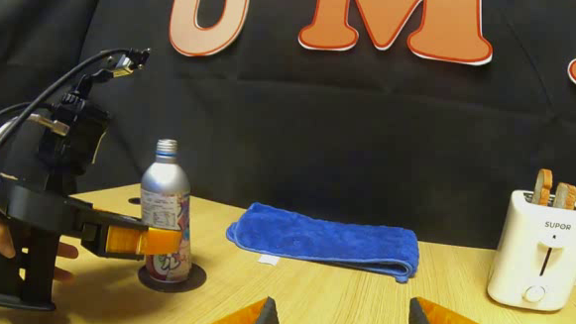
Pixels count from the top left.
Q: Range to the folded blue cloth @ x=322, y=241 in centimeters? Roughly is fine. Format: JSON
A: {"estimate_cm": 53}
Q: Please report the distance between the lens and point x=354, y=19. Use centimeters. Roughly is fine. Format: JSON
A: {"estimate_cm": 52}
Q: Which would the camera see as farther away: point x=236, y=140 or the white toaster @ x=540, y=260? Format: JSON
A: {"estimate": "point x=236, y=140"}
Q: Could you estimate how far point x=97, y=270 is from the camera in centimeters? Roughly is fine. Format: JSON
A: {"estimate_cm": 37}
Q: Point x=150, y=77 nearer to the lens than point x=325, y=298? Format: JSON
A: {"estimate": false}
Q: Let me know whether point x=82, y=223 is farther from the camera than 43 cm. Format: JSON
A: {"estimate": false}
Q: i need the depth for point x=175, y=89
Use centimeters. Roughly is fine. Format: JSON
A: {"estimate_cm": 72}
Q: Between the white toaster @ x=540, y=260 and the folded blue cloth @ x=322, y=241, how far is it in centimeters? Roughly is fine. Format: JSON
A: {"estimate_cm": 36}
